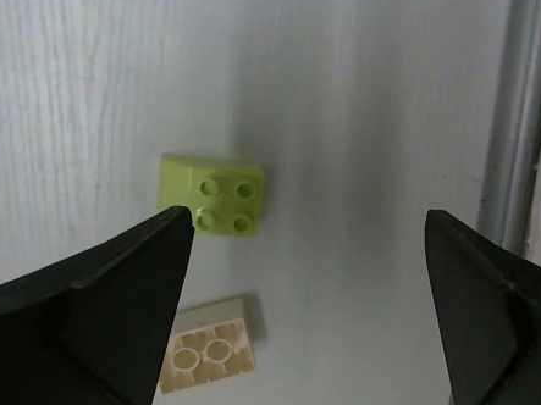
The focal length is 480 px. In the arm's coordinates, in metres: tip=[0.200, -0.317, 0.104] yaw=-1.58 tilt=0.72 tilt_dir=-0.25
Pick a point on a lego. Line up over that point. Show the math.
Lego: pixel (222, 192)
Going straight down, the gripper lands at: (276, 165)
Error right in the image ~ -0.025 m
Error up in the image ~ -0.007 m
Image right, in the arm's axes = (cos(yaw), sin(yaw)) = (cos(-1.58), sin(-1.58)) = (-0.009, -1.000)
Image up, in the arm's axes = (-sin(yaw), cos(yaw)) = (1.000, -0.009)
Move = error right * image right + error up * image up = -0.025 * (-0.009, -1.000) + (-0.007) * (1.000, -0.009) = (-0.007, 0.025) m
New position = tip + move = (0.200, -0.317) + (-0.007, 0.025) = (0.193, -0.292) m
Distance to move = sqrt((-0.007)**2 + 0.025**2) = 0.026 m
Lined up already (within 0.02 m)? 0.026 >= 0.02, so no
